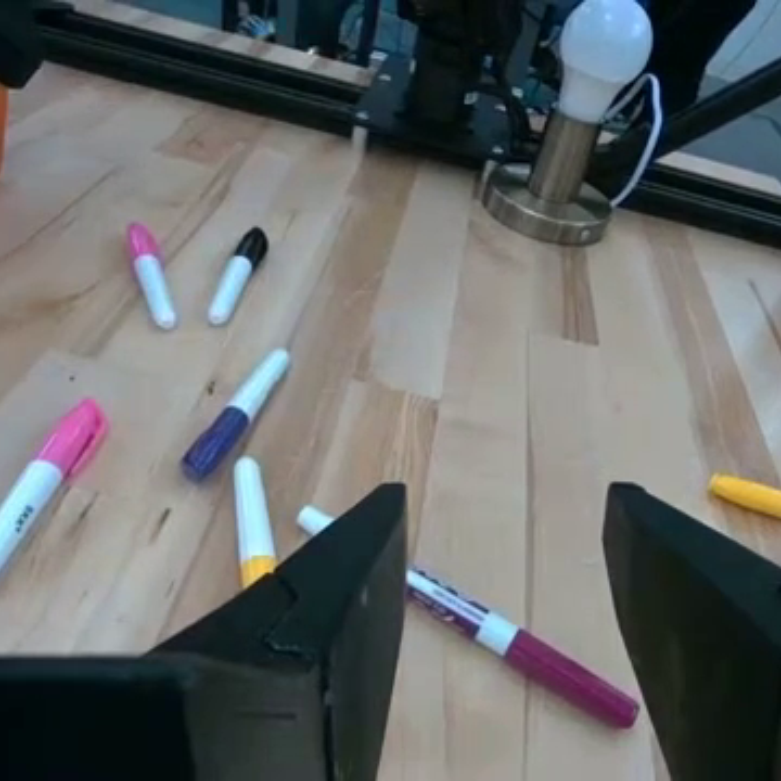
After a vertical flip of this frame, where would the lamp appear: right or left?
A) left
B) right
B
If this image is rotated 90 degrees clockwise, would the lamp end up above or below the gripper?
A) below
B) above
A
